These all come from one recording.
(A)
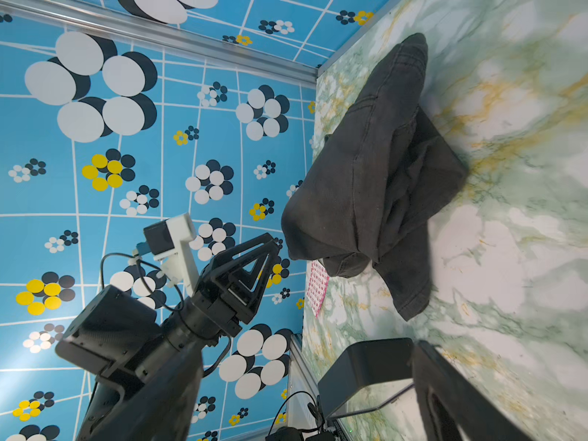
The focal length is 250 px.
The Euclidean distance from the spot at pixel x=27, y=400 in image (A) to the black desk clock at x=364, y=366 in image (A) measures 77.4 cm.
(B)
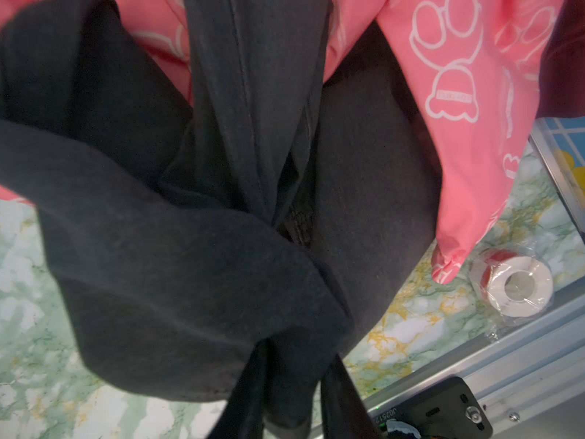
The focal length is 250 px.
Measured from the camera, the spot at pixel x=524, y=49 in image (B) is 17.8 cm away.
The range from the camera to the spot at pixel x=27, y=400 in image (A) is 58.8 cm.
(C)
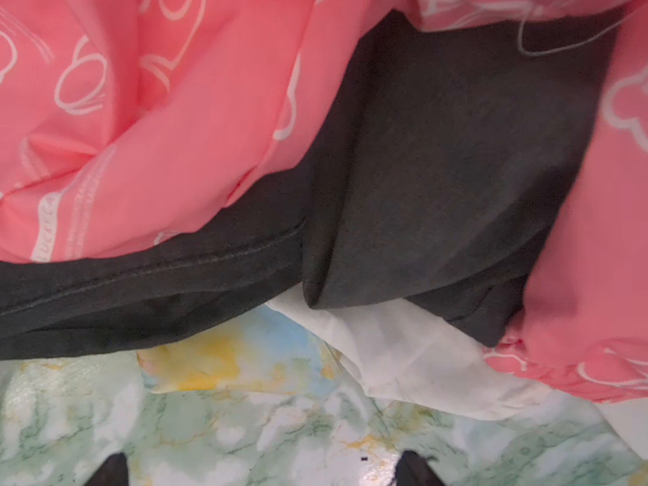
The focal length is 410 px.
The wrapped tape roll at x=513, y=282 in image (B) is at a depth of 22.3 cm.
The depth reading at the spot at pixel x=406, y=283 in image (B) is 25.7 cm.
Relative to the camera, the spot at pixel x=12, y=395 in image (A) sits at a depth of 57.7 cm.
